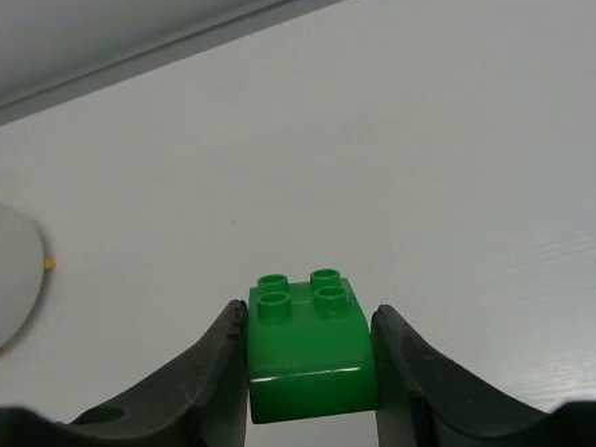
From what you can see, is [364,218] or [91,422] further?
[364,218]

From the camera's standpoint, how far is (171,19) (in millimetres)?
552

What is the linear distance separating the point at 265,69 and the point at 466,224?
22.9 cm

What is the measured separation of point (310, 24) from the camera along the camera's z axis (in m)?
0.467

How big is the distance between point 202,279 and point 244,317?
29.0cm

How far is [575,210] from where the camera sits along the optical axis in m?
0.328

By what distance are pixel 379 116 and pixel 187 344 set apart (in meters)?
0.228

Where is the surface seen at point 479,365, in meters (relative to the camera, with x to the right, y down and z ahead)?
(0.112, 0.088, 0.318)

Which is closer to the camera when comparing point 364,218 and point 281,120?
point 364,218

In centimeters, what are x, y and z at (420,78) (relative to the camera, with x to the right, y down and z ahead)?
(9.5, -11.2, 40.5)

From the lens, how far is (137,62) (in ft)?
1.816

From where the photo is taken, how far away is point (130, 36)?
570 millimetres

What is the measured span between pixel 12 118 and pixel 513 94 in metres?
0.531

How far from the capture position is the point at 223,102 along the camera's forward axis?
473mm

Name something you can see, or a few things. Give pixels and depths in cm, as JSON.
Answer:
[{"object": "desk", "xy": [449, 137], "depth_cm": 37.9}, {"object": "green brick", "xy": [308, 372], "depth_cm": 11.9}]

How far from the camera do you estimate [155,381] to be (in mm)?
91

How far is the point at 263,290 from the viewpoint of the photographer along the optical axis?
0.490 feet

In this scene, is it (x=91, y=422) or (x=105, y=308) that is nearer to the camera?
(x=91, y=422)
